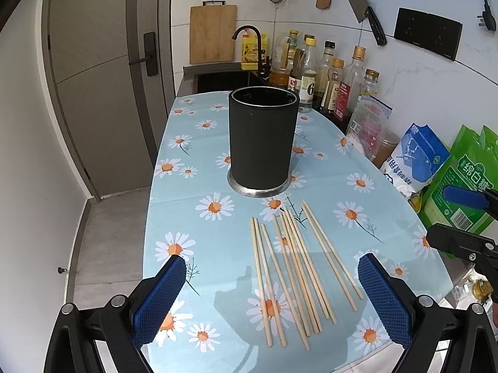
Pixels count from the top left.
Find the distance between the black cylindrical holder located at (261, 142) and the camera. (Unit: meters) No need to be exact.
0.30 m
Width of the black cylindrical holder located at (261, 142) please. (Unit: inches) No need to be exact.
4 in
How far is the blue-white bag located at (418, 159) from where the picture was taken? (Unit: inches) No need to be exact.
13 in
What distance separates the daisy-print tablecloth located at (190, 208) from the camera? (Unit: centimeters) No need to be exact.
34 cm
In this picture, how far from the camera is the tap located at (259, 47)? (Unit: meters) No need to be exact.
0.92 m
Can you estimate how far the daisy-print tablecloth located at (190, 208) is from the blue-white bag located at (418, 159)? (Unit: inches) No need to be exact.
17 in
